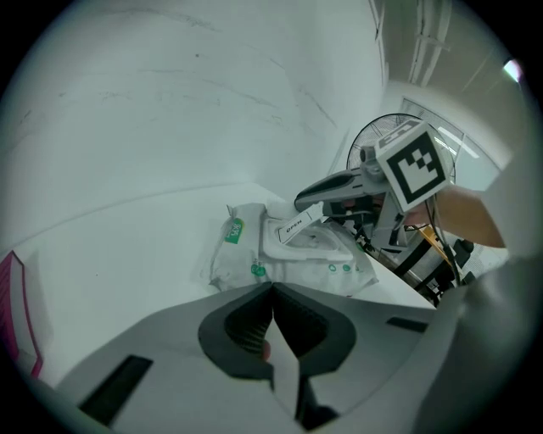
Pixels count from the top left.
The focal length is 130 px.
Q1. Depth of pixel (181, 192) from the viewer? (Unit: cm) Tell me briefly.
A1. Pixel (181, 192) sits 22.2 cm from the camera.

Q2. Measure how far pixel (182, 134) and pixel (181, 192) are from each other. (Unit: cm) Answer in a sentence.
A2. The vector from pixel (182, 134) to pixel (181, 192) has a length of 11.1 cm.

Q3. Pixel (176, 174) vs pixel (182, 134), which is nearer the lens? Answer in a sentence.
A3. Between pixel (176, 174) and pixel (182, 134), the one more in the foreground is pixel (182, 134).

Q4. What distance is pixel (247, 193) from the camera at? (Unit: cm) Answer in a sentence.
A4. From the look of it, pixel (247, 193) is 30.5 cm from the camera.

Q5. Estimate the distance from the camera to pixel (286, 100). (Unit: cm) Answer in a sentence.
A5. The estimated depth of pixel (286, 100) from the camera is 27.5 cm.

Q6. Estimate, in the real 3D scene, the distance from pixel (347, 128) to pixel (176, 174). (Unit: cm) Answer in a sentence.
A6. The vector from pixel (347, 128) to pixel (176, 174) has a length of 98.0 cm.

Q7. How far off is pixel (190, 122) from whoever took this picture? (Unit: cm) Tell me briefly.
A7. From the lens, pixel (190, 122) is about 17.0 cm away.

